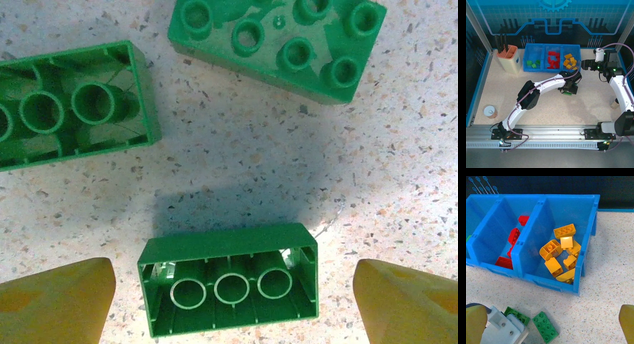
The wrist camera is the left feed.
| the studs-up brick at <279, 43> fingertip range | 7.6 centimeters. |
